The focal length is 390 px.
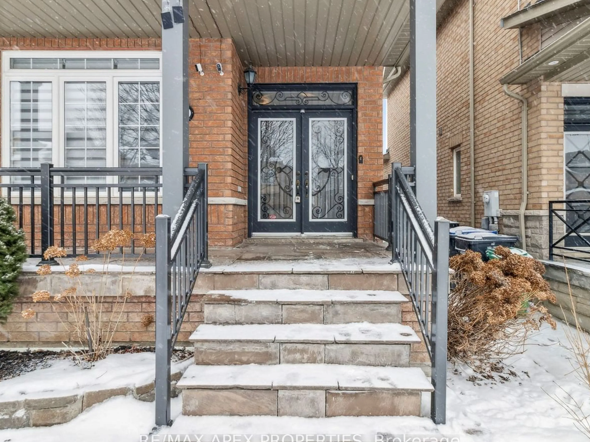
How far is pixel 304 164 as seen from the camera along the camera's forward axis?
5.85m

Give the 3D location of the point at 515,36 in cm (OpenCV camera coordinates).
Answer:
(309, -259, 535)

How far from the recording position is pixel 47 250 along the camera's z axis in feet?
10.3

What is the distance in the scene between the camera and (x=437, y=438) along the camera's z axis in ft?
7.19

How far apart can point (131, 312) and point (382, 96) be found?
14.5 feet

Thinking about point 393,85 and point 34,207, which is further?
point 393,85

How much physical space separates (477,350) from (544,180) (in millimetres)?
2858

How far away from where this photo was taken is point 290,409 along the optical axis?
7.82ft

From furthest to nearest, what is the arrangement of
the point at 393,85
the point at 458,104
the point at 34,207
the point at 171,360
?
1. the point at 393,85
2. the point at 458,104
3. the point at 34,207
4. the point at 171,360

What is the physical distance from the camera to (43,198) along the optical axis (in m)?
3.41

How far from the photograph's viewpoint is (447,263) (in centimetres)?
246

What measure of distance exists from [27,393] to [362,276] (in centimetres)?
241

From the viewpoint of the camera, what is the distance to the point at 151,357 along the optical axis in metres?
3.16

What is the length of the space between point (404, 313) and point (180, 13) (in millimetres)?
3040

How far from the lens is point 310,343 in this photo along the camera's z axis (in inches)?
103

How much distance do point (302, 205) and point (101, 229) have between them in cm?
271

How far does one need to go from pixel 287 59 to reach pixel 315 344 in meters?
4.22

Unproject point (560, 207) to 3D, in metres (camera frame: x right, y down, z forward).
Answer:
(3.51, -0.19, 5.11)

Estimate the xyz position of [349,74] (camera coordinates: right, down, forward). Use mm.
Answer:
(820, -2186, 5732)

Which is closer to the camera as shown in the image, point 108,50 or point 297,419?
point 297,419

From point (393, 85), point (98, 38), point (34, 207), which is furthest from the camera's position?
point (393, 85)

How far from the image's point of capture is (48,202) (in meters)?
3.42
